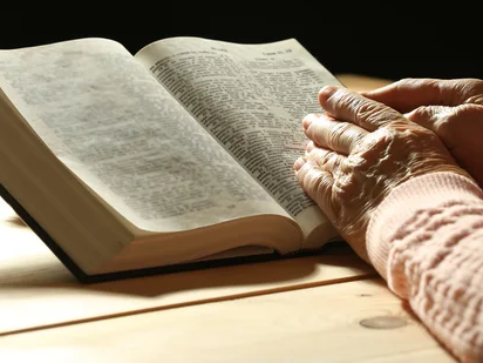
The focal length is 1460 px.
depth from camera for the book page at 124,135 ~0.906 metres
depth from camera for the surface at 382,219 ~0.818 metres
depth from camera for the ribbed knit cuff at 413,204 ~0.804 metres
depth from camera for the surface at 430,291 ~0.745 metres
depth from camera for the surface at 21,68 ~0.931 metres
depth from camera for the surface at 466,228 ~0.748 metres
